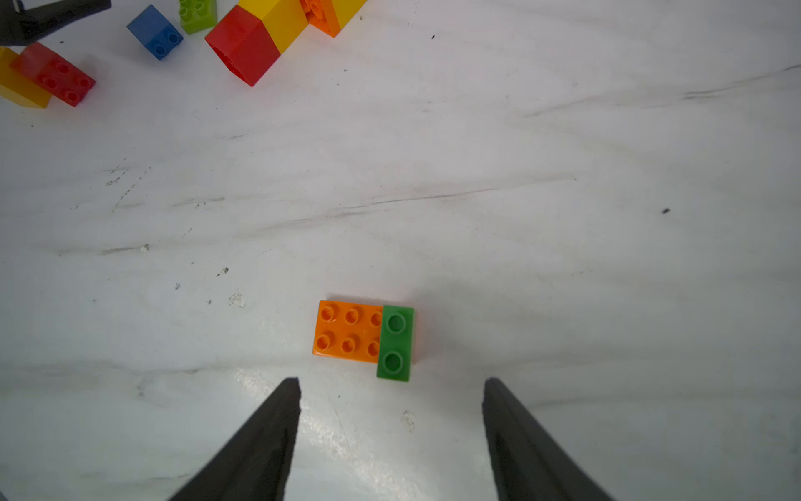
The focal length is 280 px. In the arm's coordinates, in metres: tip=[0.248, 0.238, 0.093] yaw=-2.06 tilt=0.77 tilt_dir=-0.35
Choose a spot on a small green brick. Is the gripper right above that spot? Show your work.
Small green brick: at (201, 21)
Spot straight below the gripper: (403, 382)
Gap right in the picture ≈ -0.194 m
Gap up in the picture ≈ 0.284 m
Picture right, in the arm's axes = (cos(yaw), sin(yaw)) = (cos(-2.06), sin(-2.06)) = (-0.470, -0.883)
Picture up, in the arm's axes = (-sin(yaw), cos(yaw)) = (0.883, -0.470)
Move = gap right × picture right + gap up × picture up = -0.194 × (-0.470, -0.883) + 0.284 × (0.883, -0.470) = (0.342, 0.038) m
Goal = tip + move = (0.248, 0.238) + (0.342, 0.038) = (0.590, 0.276) m
Distance to move = √(0.342² + 0.038²) = 0.344 m
Lined up (within 0.02 m)? 0.344 ≥ 0.02, so no
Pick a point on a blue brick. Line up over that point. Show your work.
Blue brick: at (151, 28)
Spot straight below the gripper: (403, 382)
Gap right in the picture ≈ -0.233 m
Gap up in the picture ≈ 0.269 m
Picture right, in the arm's axes = (cos(yaw), sin(yaw)) = (cos(-2.06), sin(-2.06)) = (-0.470, -0.883)
Picture up, in the arm's axes = (-sin(yaw), cos(yaw)) = (0.883, -0.470)
Move = gap right × picture right + gap up × picture up = -0.233 × (-0.470, -0.883) + 0.269 × (0.883, -0.470) = (0.347, 0.079) m
Goal = tip + move = (0.248, 0.238) + (0.347, 0.079) = (0.595, 0.317) m
Distance to move = √(0.347² + 0.079²) = 0.356 m
Already lined up (within 0.02 m)? 0.356 ≥ 0.02, so no
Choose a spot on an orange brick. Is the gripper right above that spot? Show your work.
Orange brick: at (348, 324)
Spot straight below the gripper: (403, 382)
Gap right in the picture ≈ -0.037 m
Gap up in the picture ≈ 0.025 m
Picture right, in the arm's axes = (cos(yaw), sin(yaw)) = (cos(-2.06), sin(-2.06)) = (-0.470, -0.883)
Picture up, in the arm's axes = (-sin(yaw), cos(yaw)) = (0.883, -0.470)
Move = gap right × picture right + gap up × picture up = -0.037 × (-0.470, -0.883) + 0.025 × (0.883, -0.470) = (0.039, 0.021) m
Goal = tip + move = (0.248, 0.238) + (0.039, 0.021) = (0.287, 0.259) m
Distance to move = √(0.039² + 0.021²) = 0.044 m
Lined up (within 0.02 m)? 0.044 ≥ 0.02, so no
